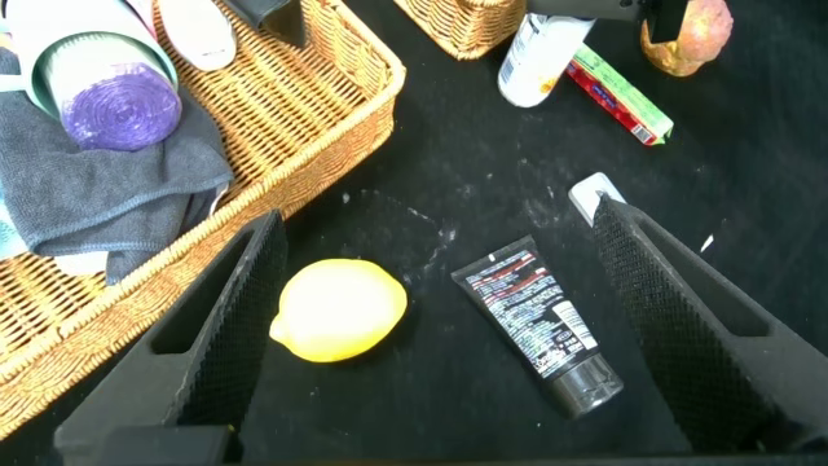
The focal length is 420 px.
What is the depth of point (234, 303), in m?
0.085
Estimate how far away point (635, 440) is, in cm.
30.4
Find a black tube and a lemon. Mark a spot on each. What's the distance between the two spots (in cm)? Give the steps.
Black tube: at (537, 321), depth ~ 29.4 cm
Lemon: at (338, 308), depth ~ 25.5 cm
Gap across the image ~ 13.5 cm
Depth gap = 29.4 - 25.5 = 3.9 cm
Total distance = sqrt(gap across the image**2 + depth gap**2) = sqrt(13.5**2 + 3.9**2) = 14.1 cm
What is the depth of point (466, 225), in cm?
34.5
